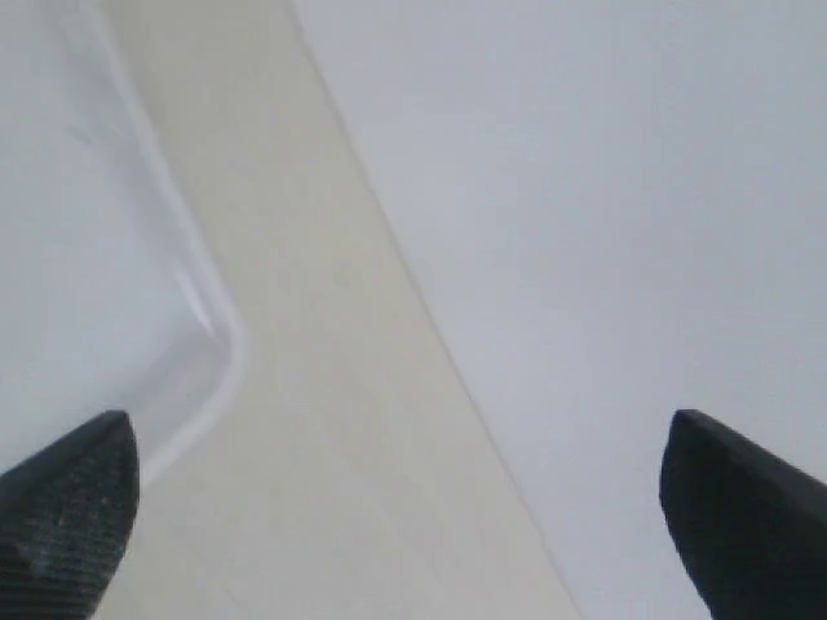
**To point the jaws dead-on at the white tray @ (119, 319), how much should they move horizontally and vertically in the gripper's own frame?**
Left by 10.3 centimeters / down by 2.1 centimeters

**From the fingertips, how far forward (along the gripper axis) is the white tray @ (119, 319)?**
11.1 centimeters

